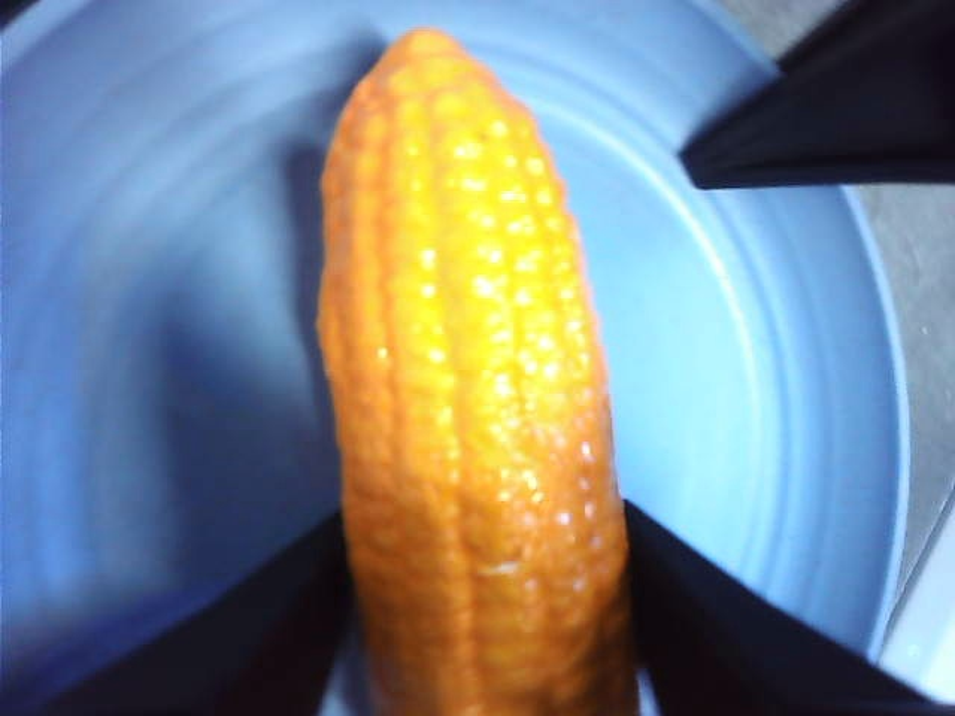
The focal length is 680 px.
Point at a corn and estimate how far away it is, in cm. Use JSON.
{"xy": [482, 507], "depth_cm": 9.3}
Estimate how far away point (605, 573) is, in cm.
10.1
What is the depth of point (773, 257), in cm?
20.1
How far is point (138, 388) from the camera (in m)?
0.134
